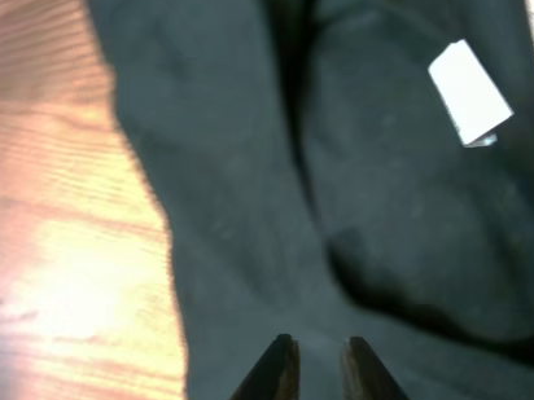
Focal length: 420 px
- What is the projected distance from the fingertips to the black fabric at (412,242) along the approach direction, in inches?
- 3.6 in.
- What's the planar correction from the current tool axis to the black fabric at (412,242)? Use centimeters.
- Right: 4.1 cm; down: 2.1 cm.
